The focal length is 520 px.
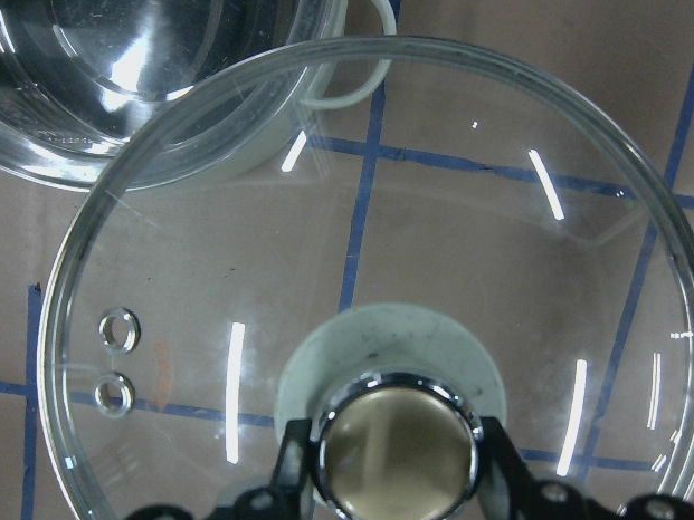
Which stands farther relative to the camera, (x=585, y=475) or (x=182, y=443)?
(x=585, y=475)

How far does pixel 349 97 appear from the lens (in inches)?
10.86

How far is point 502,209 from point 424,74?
4.73 inches

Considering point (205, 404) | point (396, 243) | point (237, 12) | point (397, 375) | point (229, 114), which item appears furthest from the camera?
point (396, 243)

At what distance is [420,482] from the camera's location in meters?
0.132

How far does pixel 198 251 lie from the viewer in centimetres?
38.2

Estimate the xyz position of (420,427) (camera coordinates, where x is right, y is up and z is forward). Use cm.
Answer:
(1.9, -4.3, 13.3)

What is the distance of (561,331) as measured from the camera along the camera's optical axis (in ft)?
1.416

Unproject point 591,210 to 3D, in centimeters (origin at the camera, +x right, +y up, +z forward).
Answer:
(19.4, 4.0, 41.0)

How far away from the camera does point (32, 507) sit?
17.85 inches

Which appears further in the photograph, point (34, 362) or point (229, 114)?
point (34, 362)

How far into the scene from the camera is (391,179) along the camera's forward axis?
0.402 metres

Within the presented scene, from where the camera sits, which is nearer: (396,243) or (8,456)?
(396,243)

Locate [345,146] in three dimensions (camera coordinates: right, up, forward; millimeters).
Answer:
(-1, 86, 396)

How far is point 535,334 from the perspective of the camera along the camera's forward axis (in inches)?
16.99

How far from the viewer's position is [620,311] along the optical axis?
42.9 centimetres

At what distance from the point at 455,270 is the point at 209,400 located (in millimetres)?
213

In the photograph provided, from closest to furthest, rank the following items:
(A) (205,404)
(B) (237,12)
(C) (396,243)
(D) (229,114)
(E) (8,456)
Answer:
(D) (229,114)
(B) (237,12)
(A) (205,404)
(C) (396,243)
(E) (8,456)

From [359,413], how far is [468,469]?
0.031m

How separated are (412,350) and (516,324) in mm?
301

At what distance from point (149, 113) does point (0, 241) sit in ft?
0.535

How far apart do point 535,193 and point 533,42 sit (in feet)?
0.367

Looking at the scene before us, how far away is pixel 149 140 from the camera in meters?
0.191
